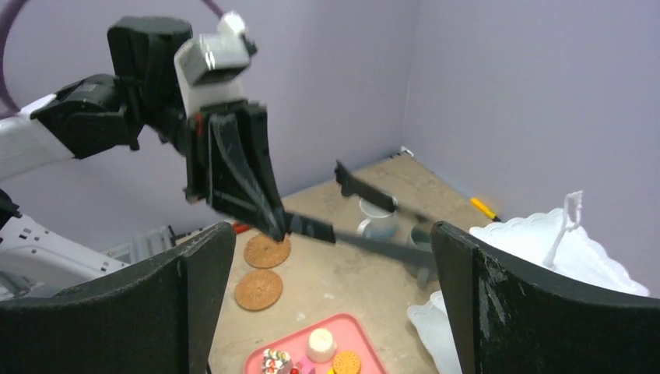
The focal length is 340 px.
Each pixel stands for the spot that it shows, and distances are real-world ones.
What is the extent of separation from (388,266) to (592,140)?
45.4cm

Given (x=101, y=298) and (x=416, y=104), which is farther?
(x=416, y=104)

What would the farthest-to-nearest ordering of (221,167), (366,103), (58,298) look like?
(366,103)
(221,167)
(58,298)

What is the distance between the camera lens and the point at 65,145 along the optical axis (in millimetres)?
332

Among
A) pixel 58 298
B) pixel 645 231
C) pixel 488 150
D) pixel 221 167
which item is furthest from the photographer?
pixel 488 150

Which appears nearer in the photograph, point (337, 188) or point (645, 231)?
point (645, 231)

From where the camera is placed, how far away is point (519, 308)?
79 millimetres

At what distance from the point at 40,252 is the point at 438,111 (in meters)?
0.88

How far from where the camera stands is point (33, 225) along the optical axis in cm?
44.2

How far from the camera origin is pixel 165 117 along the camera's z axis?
0.32m

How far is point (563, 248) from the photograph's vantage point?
423 millimetres

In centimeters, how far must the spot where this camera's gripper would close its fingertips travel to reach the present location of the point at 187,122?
19.2

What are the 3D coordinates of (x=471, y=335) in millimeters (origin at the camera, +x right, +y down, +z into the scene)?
(43, 45, 107)

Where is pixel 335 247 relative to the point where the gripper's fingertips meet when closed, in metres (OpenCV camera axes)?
(0.001, 0.110, 0.630)

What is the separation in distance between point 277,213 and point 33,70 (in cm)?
56.3

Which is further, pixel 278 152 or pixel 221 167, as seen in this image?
pixel 278 152

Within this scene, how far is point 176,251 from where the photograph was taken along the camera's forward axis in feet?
0.34

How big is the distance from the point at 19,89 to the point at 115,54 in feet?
1.39

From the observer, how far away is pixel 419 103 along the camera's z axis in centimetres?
97.4

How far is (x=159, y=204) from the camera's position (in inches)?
31.51

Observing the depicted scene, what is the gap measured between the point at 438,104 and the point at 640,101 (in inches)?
17.55

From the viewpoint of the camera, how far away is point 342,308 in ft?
2.18

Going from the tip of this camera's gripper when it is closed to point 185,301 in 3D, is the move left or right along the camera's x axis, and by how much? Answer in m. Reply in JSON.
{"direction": "left", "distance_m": 0.044}

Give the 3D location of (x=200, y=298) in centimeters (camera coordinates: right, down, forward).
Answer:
(-4.5, 3.5, 11.1)

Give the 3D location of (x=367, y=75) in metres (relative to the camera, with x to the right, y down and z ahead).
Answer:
(0.084, -0.311, 0.899)

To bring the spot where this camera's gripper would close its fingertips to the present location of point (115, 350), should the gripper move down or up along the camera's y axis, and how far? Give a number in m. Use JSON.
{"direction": "down", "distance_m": 0.017}

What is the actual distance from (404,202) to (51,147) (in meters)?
0.72
